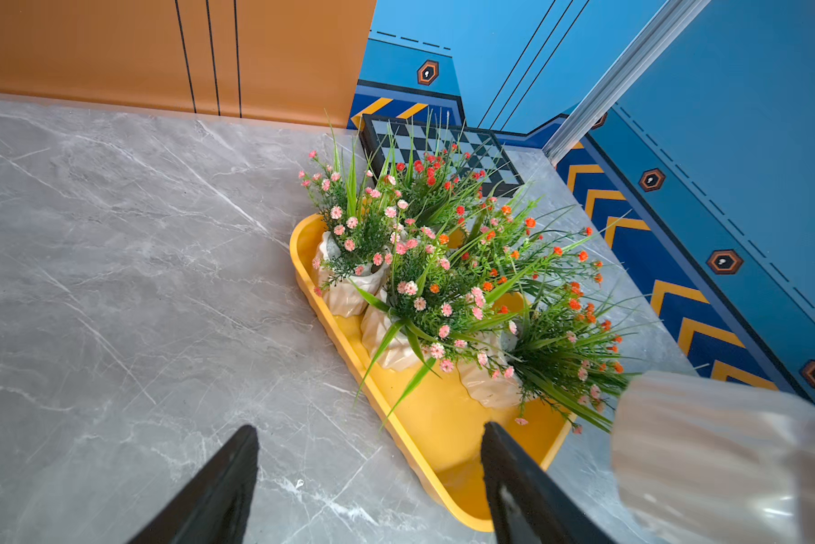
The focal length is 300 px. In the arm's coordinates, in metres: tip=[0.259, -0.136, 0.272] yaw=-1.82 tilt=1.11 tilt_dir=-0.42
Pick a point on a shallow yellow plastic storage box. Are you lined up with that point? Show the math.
Shallow yellow plastic storage box: pixel (437, 422)
Spot straight below the gripper: (289, 477)
Offset right in the image ≈ 0.164 m
Offset up in the image ≈ 0.052 m
Image right, in the arm's axes = (cos(yaw), sin(yaw)) = (cos(-1.82), sin(-1.82)) = (-0.247, -0.969)
Image up, in the arm's axes = (-sin(yaw), cos(yaw)) = (0.969, -0.247)
Move = offset right × image right + offset up × image up = 0.164 × (-0.247, -0.969) + 0.052 × (0.969, -0.247) = (0.010, -0.172) m
Goal = tip + move = (0.259, -0.136) + (0.010, -0.172) = (0.269, -0.308) m
Distance to move = √(0.010² + (-0.172)²) = 0.172 m
Lined up (within 0.02 m)? 0.172 ≥ 0.02, so no
